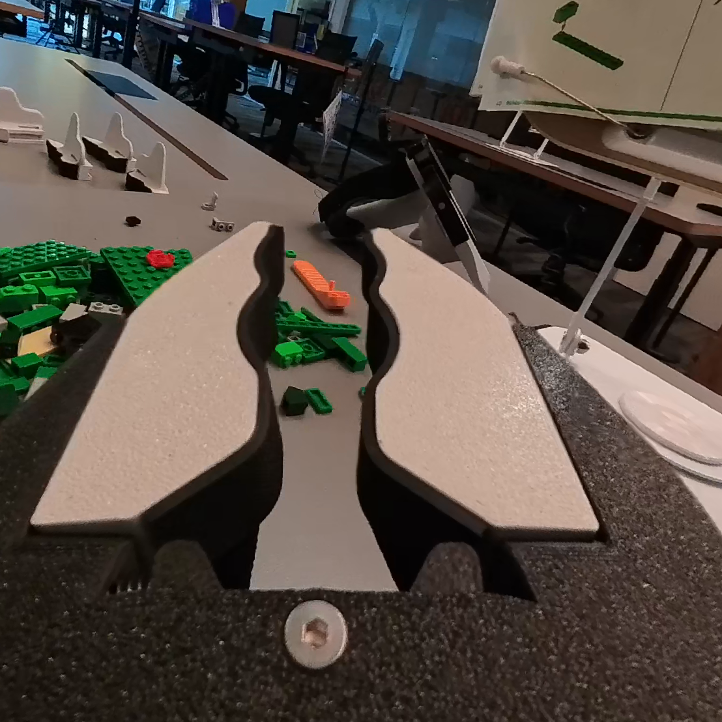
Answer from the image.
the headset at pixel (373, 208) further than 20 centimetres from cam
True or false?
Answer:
True
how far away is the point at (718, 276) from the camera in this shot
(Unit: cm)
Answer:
325.3 centimetres
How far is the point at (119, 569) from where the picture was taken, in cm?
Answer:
6.2 centimetres
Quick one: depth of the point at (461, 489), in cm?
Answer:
7.2 centimetres
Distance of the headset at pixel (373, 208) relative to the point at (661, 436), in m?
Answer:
0.288 metres
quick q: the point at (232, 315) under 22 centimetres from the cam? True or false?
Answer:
True
